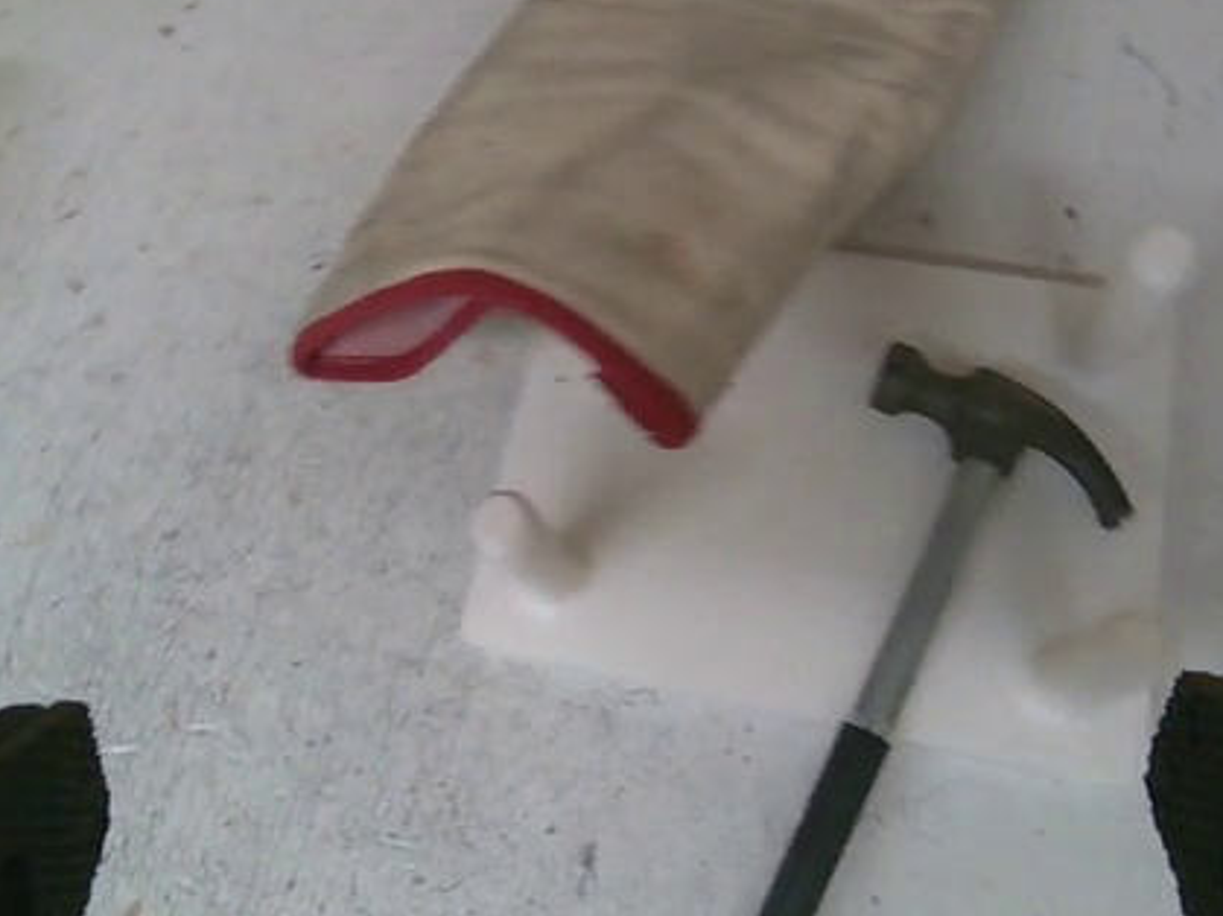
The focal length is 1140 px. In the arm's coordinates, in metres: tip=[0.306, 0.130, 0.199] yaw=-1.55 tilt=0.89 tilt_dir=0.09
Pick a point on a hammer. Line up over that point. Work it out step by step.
Hammer: pixel (996, 424)
Spot straight below the gripper: (683, 814)
Gap right in the image: about 0.076 m
Gap up in the image: about 0.083 m
Image right, in the arm's axes = (cos(yaw), sin(yaw)) = (cos(-1.55), sin(-1.55)) = (0.021, -1.000)
Image up, in the arm's axes = (-sin(yaw), cos(yaw)) = (1.000, 0.021)
Move = gap right * image right + gap up * image up = 0.076 * (0.021, -1.000) + 0.083 * (1.000, 0.021) = (0.085, -0.074) m
New position = tip + move = (0.306, 0.130) + (0.085, -0.074) = (0.391, 0.056) m
Distance to move = sqrt(0.085^2 + (-0.074)^2) = 0.113 m
Lined up before moving (within 0.02 m)? 0.113 >= 0.02, so no
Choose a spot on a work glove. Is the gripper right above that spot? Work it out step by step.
Work glove: pixel (690, 97)
Spot straight below the gripper: (683, 814)
Gap right in the image: about 0.009 m
Gap up in the image: about 0.147 m
Image right, in the arm's axes = (cos(yaw), sin(yaw)) = (cos(-1.55), sin(-1.55)) = (0.021, -1.000)
Image up, in the arm's axes = (-sin(yaw), cos(yaw)) = (1.000, 0.021)
Move = gap right * image right + gap up * image up = 0.009 * (0.021, -1.000) + 0.147 * (1.000, 0.021) = (0.147, -0.006) m
New position = tip + move = (0.306, 0.130) + (0.147, -0.006) = (0.453, 0.124) m
Distance to move = sqrt(0.147^2 + (-0.006)^2) = 0.147 m
Lined up (within 0.02 m)? 0.147 >= 0.02, so no
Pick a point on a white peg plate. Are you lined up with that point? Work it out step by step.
White peg plate: pixel (690, 564)
Spot straight below the gripper: (683, 814)
Gap right in the image: about 0.003 m
Gap up in the image: about 0.057 m
Image right, in the arm's axes = (cos(yaw), sin(yaw)) = (cos(-1.55), sin(-1.55)) = (0.021, -1.000)
Image up, in the arm's axes = (-sin(yaw), cos(yaw)) = (1.000, 0.021)
Move = gap right * image right + gap up * image up = 0.003 * (0.021, -1.000) + 0.057 * (1.000, 0.021) = (0.057, -0.002) m
New position = tip + move = (0.306, 0.130) + (0.057, -0.002) = (0.363, 0.128) m
Distance to move = sqrt(0.057^2 + (-0.002)^2) = 0.057 m
Lined up (within 0.02 m)? 0.057 >= 0.02, so no
